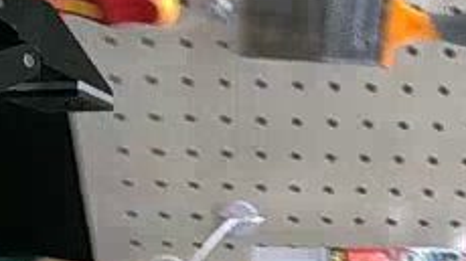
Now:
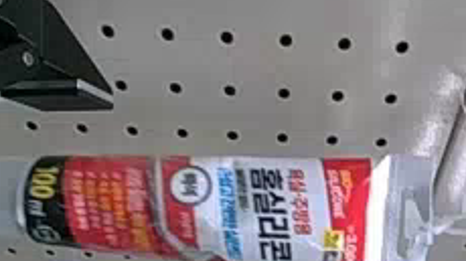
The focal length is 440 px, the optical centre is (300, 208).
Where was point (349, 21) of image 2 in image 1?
[463, 181]
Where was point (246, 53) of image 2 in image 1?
[405, 201]
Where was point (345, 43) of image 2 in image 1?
[461, 193]
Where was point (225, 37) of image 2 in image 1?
[394, 192]
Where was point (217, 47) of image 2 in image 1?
[388, 198]
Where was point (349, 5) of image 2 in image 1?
[463, 173]
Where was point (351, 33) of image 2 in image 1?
[465, 188]
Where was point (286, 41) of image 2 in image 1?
[428, 193]
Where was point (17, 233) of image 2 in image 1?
out of view
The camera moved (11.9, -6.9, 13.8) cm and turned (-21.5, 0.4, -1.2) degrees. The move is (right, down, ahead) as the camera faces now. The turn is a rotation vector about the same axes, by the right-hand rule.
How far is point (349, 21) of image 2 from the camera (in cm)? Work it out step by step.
Match in image 1: (463, 181)
Lens distortion: small
Corrected for the turn = (463, 181) rotated by (21.5, -0.4, 1.2) degrees = (478, 7)
Disparity in x = 478 − 349 = 129 px
Pixels from centre = 478 − 300 = 178 px
Depth = (focal length × move right − pixels from centre × move ahead) ÷ disparity = (440 × 11.9 − 178 × 13.8) ÷ 129 = (5236 − 2456.4) ÷ 129 = 2779.6 ÷ 129 = 21.5 cm
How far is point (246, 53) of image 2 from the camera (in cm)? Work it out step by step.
Match in image 1: (405, 201)
Lens distortion: small
Corrected for the turn = (405, 201) rotated by (21.5, -0.4, 1.2) degrees = (412, 29)
Disparity in x = 412 − 246 = 166 px
Pixels from centre = 412 − 300 = 112 px
Depth = (focal length × move right − pixels from centre × move ahead) ÷ disparity = (440 × 11.9 − 112 × 13.8) ÷ 166 = (5236 − 1545.6) ÷ 166 = 3690.4 ÷ 166 = 22.2 cm
